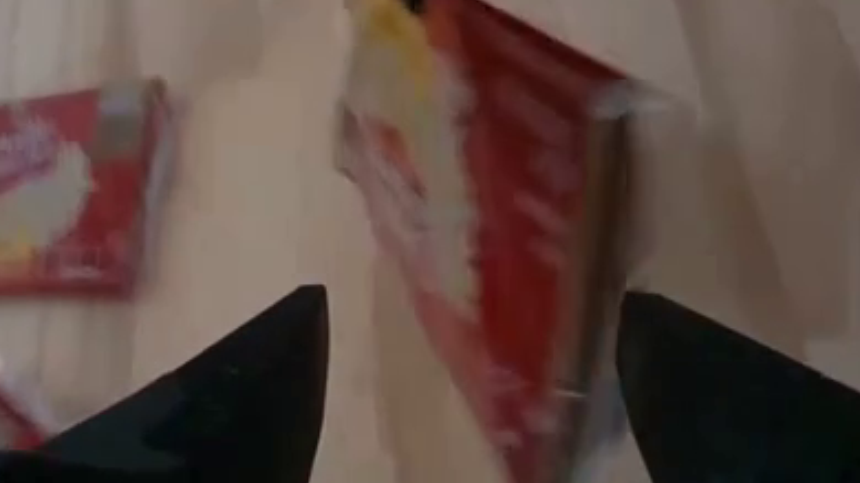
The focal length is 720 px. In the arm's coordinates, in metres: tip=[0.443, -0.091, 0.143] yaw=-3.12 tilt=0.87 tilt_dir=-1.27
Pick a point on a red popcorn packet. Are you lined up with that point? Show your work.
Red popcorn packet: at (25, 184)
Going straight down, the gripper lands at: (521, 368)
Gap right in the image ≈ -0.244 m
Gap up in the image ≈ 0.128 m
Image right, in the arm's axes = (cos(yaw), sin(yaw)) = (cos(-3.12), sin(-3.12)) = (-1.000, -0.022)
Image up, in the arm's axes = (-sin(yaw), cos(yaw)) = (0.022, -1.000)
Move = gap right × image right + gap up × image up = -0.244 × (-1.000, -0.022) + 0.128 × (0.022, -1.000) = (0.247, -0.123) m
Goal = tip + move = (0.443, -0.091) + (0.247, -0.123) = (0.690, -0.214) m
Length of the move = √(0.247² + (-0.123)²) = 0.276 m
Lined up (within 0.02 m)? 0.276 ≥ 0.02, so no
